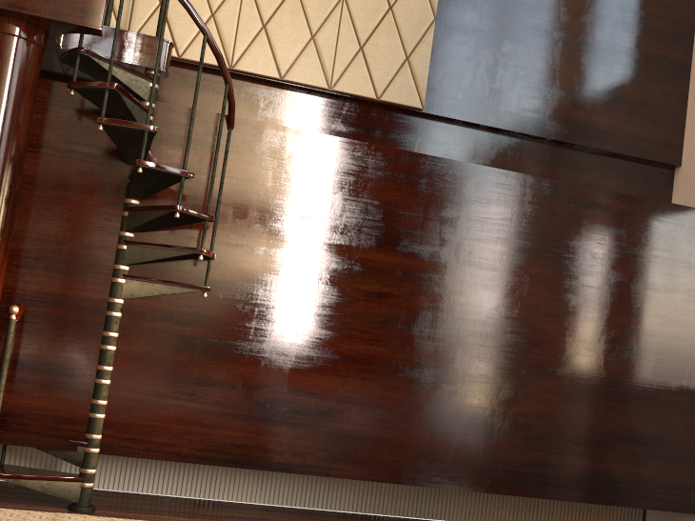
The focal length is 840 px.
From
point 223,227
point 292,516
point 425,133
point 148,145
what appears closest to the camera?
point 148,145

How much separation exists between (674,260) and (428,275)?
5.02 ft

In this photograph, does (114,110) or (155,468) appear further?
(155,468)

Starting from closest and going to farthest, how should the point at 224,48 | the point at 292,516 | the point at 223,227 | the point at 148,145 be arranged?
1. the point at 148,145
2. the point at 223,227
3. the point at 292,516
4. the point at 224,48

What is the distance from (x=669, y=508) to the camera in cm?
483

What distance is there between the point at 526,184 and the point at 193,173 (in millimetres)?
1900

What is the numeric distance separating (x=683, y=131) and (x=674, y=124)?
81 mm

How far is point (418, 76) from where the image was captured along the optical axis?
5.26 meters

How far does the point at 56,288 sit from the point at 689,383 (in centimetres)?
356

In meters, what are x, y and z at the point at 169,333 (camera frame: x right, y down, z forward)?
(-0.89, 0.37, 4.25)

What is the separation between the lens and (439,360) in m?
4.57

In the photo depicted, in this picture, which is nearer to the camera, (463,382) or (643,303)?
(463,382)

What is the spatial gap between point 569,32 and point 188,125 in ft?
8.88

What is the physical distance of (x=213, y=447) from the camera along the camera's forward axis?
14.0ft

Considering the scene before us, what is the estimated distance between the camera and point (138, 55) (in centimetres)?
425

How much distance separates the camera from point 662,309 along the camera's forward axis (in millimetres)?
4910

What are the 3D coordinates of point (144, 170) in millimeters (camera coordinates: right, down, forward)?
(-942, -414, 3929)

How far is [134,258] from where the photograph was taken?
4182 millimetres

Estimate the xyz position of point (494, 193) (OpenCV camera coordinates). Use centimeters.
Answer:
(82, -37, 472)

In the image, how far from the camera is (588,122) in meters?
5.55

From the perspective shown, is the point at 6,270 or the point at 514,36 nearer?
the point at 6,270

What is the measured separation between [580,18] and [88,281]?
11.8ft

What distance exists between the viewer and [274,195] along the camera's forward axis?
442 cm
